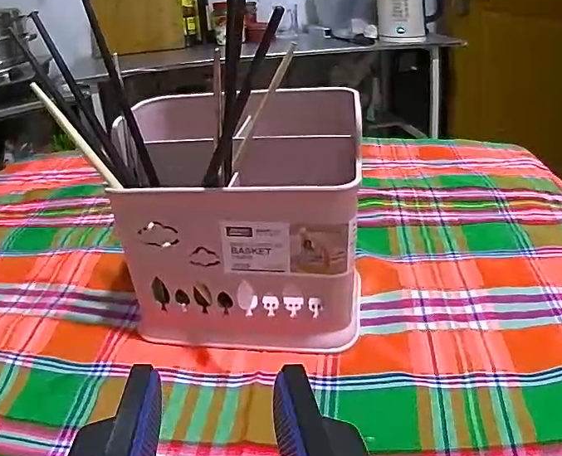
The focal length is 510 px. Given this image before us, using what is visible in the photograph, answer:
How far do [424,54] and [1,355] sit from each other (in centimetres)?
153.8

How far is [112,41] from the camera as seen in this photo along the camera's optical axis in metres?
1.62

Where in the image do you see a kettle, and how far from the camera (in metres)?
(404,4), 1.371 metres

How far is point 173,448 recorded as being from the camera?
249 mm

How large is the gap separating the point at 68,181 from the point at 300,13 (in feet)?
4.59

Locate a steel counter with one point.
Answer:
(300,50)

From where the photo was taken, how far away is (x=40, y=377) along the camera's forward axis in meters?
0.29

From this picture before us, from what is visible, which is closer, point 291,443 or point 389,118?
point 291,443

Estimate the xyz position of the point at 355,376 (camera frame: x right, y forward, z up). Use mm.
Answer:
(45, 290, -86)

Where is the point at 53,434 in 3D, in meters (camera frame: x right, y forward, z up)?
(-0.128, 0.254, -0.118)

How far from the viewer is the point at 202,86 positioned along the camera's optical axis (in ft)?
5.55

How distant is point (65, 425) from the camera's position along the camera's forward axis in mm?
259

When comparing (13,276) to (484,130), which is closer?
(13,276)

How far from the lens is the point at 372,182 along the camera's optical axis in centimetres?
51.6

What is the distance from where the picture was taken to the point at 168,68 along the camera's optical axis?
4.328ft

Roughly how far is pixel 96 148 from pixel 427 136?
4.895 feet

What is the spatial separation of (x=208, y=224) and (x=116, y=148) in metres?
0.08

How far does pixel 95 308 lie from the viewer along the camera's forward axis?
36.0 cm

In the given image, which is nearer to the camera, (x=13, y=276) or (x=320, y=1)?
(x=13, y=276)
